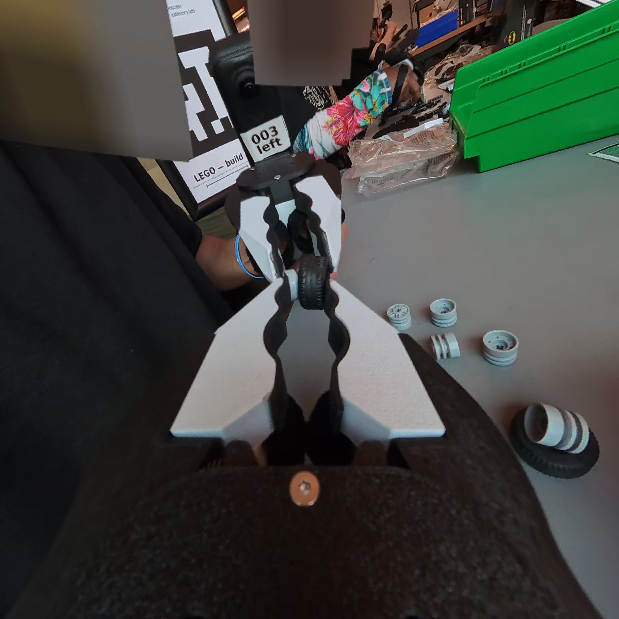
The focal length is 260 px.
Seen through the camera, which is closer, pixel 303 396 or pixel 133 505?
pixel 133 505

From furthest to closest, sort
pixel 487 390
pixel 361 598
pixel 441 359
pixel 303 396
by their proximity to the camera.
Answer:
pixel 303 396, pixel 441 359, pixel 487 390, pixel 361 598

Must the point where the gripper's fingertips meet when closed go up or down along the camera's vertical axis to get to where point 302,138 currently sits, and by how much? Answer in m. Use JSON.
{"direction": "up", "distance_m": 0.554}

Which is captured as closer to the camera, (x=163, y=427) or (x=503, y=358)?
(x=163, y=427)

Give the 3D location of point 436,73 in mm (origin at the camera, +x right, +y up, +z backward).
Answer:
(552, 1029, -1133)

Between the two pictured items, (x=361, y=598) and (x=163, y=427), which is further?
(x=163, y=427)

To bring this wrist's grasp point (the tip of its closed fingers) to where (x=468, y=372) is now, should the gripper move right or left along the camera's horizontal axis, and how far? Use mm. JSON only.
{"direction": "right", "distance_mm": 104}

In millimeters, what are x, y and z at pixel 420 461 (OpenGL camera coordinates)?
(25, -34, -57)

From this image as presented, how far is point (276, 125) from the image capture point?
0.725ft

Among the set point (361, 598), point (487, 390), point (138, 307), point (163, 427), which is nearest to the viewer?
point (361, 598)

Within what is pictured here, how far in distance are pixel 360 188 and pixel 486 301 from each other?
12.44 inches

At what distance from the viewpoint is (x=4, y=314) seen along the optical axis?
174 millimetres

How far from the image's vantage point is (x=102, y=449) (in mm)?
191

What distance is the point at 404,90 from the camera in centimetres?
75.2

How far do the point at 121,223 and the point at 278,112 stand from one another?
0.188 metres

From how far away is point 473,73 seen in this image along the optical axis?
42.3cm

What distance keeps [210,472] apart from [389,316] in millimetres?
183

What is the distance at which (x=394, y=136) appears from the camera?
1.633 ft

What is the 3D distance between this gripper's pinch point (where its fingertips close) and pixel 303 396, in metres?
0.098

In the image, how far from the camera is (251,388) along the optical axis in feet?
0.243

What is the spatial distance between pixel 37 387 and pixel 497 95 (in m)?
0.506

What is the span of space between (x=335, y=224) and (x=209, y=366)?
5.00 inches

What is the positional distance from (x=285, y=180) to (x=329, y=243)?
3.65 inches

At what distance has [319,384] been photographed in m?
0.207

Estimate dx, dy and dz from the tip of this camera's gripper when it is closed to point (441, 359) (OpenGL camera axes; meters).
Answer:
(0.093, -0.050, -0.030)

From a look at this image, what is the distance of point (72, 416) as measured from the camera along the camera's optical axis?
0.184 meters

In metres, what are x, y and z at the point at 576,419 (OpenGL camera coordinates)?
(0.113, -0.046, -0.110)
